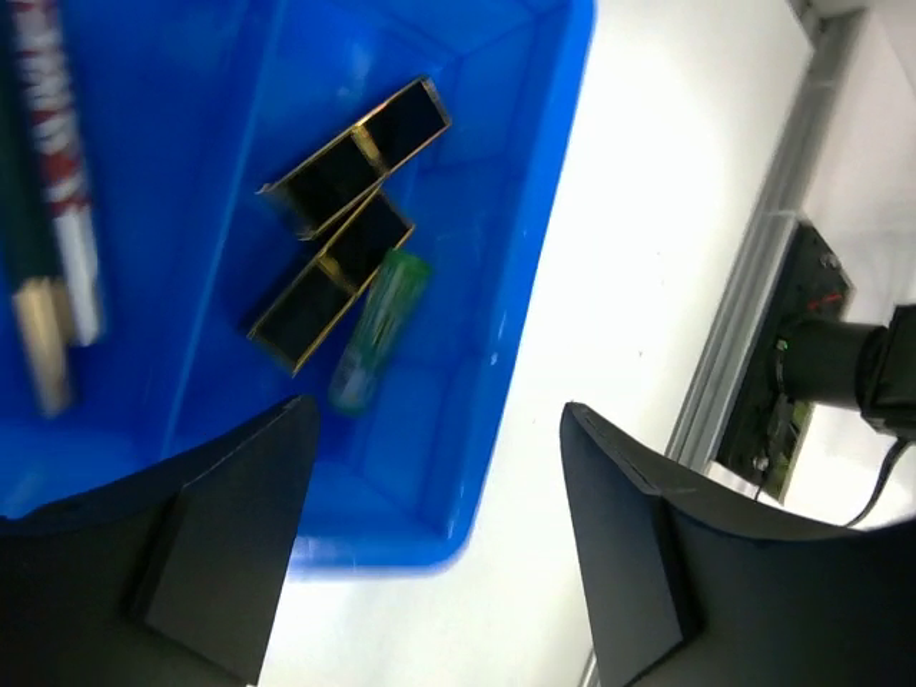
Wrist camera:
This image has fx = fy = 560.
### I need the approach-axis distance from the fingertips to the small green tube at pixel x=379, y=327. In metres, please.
0.061 metres

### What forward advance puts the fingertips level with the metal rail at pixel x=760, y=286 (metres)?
0.213 metres

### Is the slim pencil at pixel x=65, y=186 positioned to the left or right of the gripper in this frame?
left

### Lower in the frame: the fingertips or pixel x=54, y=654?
pixel x=54, y=654

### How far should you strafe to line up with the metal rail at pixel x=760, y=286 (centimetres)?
22.5 centimetres right

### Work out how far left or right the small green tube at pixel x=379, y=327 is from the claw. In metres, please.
0.024 metres left

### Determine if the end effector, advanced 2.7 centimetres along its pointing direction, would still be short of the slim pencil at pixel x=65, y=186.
yes

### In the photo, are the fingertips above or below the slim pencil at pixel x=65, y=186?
below

